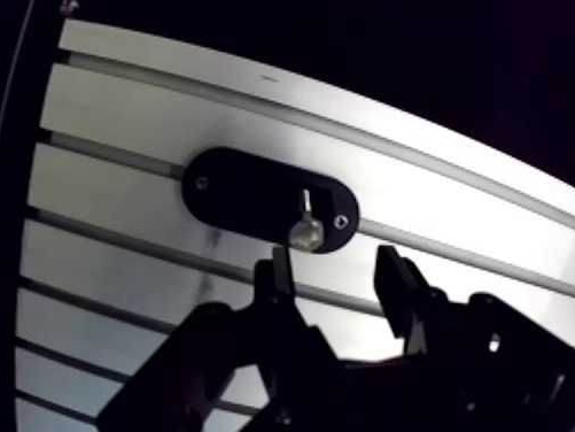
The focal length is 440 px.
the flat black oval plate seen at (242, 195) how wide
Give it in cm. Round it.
5
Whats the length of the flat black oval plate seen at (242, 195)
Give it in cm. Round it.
10
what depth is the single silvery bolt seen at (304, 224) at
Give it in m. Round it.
0.21
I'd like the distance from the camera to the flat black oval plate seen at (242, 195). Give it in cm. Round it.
25
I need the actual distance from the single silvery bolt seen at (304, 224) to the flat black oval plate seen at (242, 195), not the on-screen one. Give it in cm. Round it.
5
